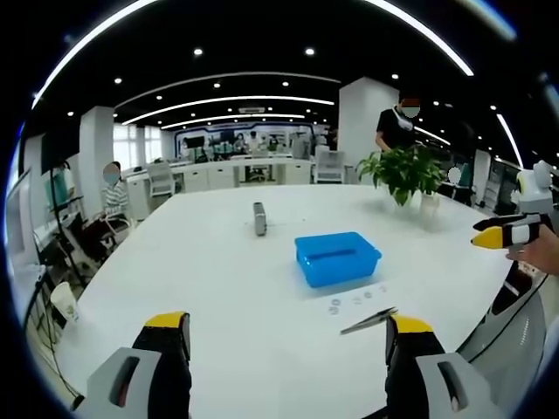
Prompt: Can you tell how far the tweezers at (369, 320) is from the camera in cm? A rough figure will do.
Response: about 27cm

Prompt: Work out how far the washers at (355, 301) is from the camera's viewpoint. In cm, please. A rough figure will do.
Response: about 31cm

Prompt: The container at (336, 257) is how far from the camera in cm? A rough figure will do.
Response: about 45cm

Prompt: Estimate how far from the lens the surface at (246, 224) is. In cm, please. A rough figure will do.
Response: about 61cm

